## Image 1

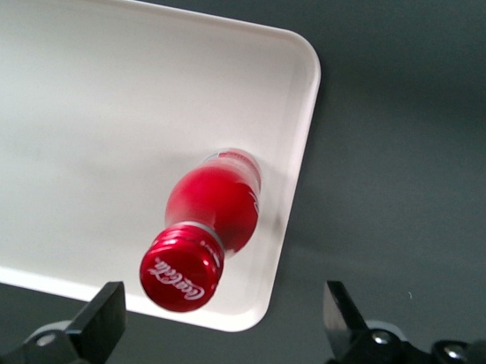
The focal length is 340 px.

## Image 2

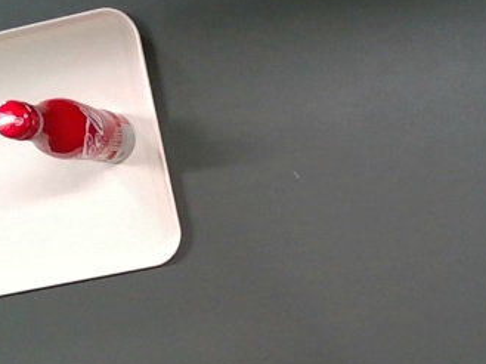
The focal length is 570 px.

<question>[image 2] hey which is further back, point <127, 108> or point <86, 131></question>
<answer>point <127, 108></answer>
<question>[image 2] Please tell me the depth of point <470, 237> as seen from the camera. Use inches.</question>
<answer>22.4</answer>
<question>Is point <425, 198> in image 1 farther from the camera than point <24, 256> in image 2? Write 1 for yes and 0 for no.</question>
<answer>0</answer>
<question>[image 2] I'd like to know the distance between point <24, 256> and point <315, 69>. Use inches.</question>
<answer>14.6</answer>
